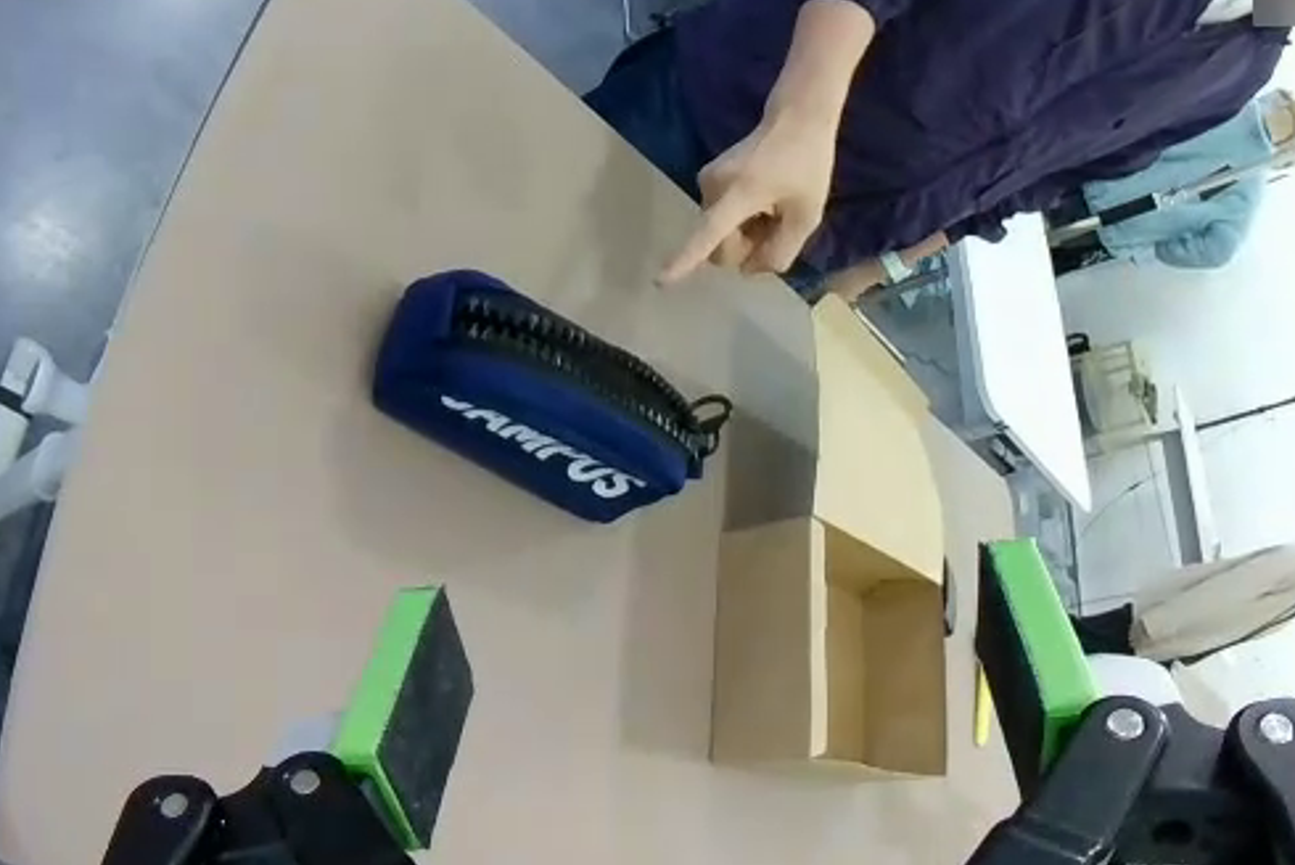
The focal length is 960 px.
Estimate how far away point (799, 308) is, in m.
0.962
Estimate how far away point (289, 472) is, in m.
0.452
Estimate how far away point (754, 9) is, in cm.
86.7
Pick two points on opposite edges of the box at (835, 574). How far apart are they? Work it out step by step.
True size ~ 41.2 cm
Endpoints: (828, 767), (846, 307)
Apparent size = sqrt((846 - 828)**2 + (767 - 307)**2) = 460 px
